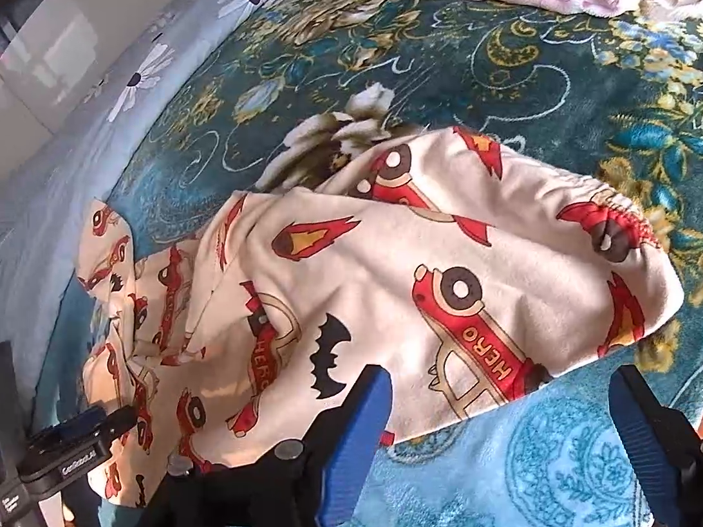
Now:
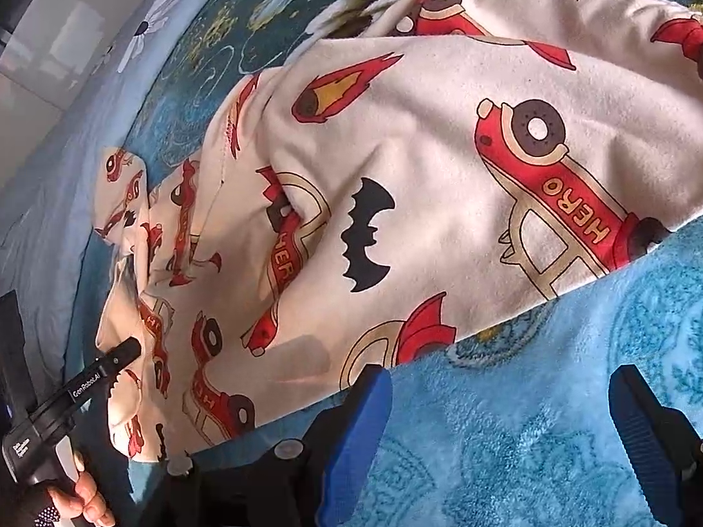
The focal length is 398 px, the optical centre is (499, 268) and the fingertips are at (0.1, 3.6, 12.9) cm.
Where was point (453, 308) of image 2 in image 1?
[392, 419]
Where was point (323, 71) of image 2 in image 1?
[298, 219]
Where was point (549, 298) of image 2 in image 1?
[463, 418]
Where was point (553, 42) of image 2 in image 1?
[479, 214]
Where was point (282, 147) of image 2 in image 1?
[263, 273]
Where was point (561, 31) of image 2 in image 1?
[487, 202]
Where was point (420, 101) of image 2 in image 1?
[372, 260]
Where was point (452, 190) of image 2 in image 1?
[395, 330]
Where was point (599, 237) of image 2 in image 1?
[502, 375]
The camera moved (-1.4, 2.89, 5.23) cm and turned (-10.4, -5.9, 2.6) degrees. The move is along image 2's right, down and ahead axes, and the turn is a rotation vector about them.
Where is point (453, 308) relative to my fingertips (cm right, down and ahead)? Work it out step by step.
In image 1: (392, 419)
Lens distortion: too large to triangulate
Depth: about 14.8 cm
Right of the camera = (x - centre x) * depth / focal length = (453 - 499) * 14.8 / 398 = -1.7 cm
Down from the camera = (y - centre y) * depth / focal length = (308 - 268) * 14.8 / 398 = 1.5 cm
Offset = (right, down, depth) - fingertips = (-1.7, 1.5, 14.8) - (0.1, 3.6, 12.9) = (-1.8, -2.1, 1.9) cm
Would the fingertips close on that exact spot? no
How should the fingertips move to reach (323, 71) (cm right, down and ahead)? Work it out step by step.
In image 1: (298, 219)
Lens distortion: too large to triangulate
Depth: about 14.8 cm
Right of the camera: about -7.8 cm
Down from the camera: about -8.8 cm
Offset = (right, down, depth) - fingertips = (-7.8, -8.8, 14.8) - (0.1, 3.6, 12.9) = (-7.9, -12.4, 1.9) cm
Would the fingertips close on that exact spot? no
